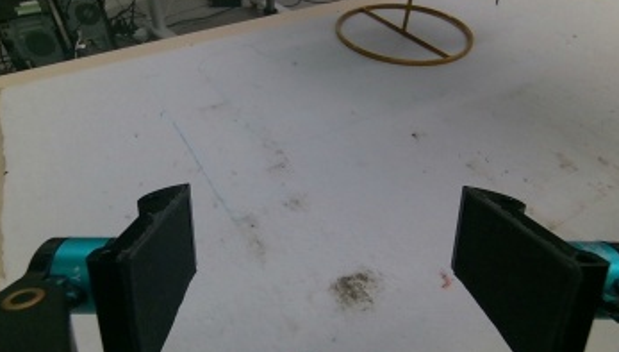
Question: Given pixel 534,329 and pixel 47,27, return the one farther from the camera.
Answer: pixel 47,27

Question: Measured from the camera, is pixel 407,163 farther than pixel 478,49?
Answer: no

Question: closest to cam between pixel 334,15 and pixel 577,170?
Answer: pixel 577,170

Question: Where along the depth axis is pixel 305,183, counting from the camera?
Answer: 288 millimetres

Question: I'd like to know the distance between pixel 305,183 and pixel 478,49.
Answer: 295 millimetres

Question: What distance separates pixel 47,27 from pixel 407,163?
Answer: 1402 millimetres

